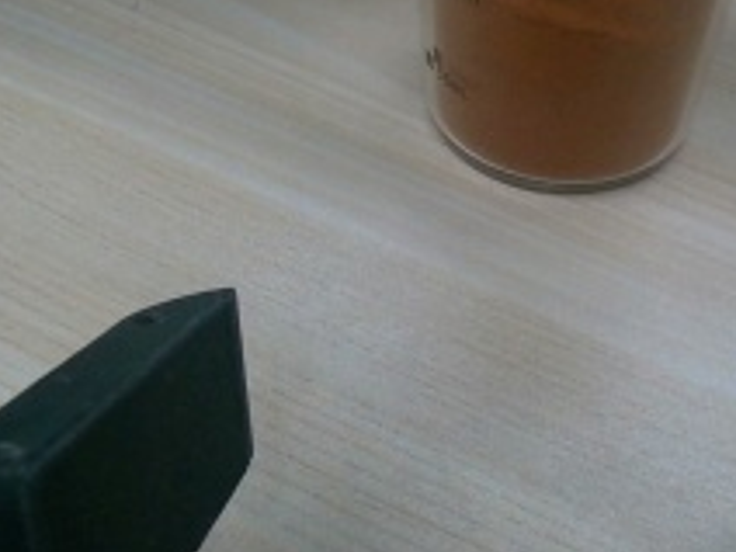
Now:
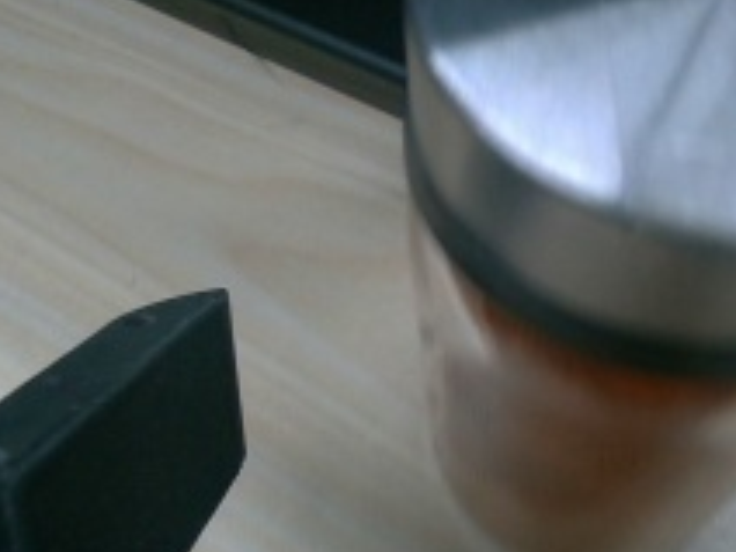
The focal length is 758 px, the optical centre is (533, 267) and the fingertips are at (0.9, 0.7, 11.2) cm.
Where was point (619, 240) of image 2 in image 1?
out of view
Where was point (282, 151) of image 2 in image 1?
out of view
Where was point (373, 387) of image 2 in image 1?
[366, 73]
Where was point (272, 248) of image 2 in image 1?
out of view
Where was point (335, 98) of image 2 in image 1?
out of view
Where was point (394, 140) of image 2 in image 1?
out of view
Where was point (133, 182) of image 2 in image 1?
out of view
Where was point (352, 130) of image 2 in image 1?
out of view
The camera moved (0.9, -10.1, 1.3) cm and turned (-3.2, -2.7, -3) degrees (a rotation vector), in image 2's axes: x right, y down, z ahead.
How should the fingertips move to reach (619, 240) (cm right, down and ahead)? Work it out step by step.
Match in image 1: out of view, so can't triangulate
Depth by eye ≈ 10.5 cm
Right of the camera = (x - centre x) * depth / focal length = (619 - 533) * 10.5 / 758 = 1.2 cm
Down from the camera = (y - centre y) * depth / focal length = (240 - 267) * 10.5 / 758 = -0.4 cm
Offset = (right, down, depth) - fingertips = (1.2, -0.4, 10.5) - (0.9, 0.7, 11.2) = (0.3, -1.1, -0.7) cm
Is that point where the fingertips would close? maybe
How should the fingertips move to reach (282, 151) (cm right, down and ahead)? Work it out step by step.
Match in image 1: out of view, so can't triangulate
Depth by eye ≈ 24.3 cm
Right of the camera = (x - centre x) * depth / focal length = (282 - 533) * 24.3 / 758 = -8.0 cm
Down from the camera = (y - centre y) * depth / focal length = (151 - 267) * 24.3 / 758 = -3.7 cm
Offset = (right, down, depth) - fingertips = (-8.0, -3.7, 24.3) - (0.9, 0.7, 11.2) = (-8.9, -4.4, 13.1) cm
Is that point where the fingertips would close? no
